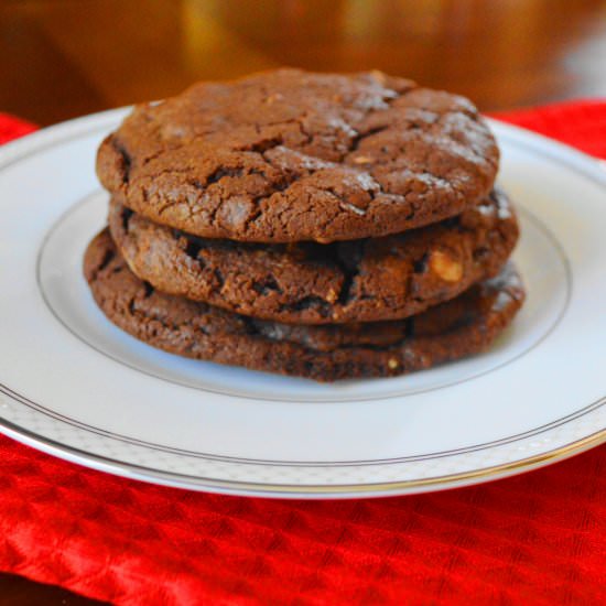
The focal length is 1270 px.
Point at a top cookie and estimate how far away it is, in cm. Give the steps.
Position in the image: (302, 159)
Edge pixels: (97, 162), (497, 152)
Size in pixels = √((497 − 97)² + (162 − 152)²) = 400 px
Physical size ≈ 7.9 cm
Depth = focal length × physical size / size in pixels = 1270 × 7.9 / 400 = 25.1 cm
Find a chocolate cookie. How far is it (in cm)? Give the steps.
Position in the image: (292, 339)
Edge pixels: (97, 303), (490, 339)
Size in pixels = √((490 − 97)² + (339 − 303)²) = 395 px
Physical size ≈ 7.8 cm
Depth = focal length × physical size / size in pixels = 1270 × 7.8 / 395 = 25.1 cm
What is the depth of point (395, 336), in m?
0.254
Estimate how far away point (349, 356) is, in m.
0.249
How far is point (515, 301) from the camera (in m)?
0.266
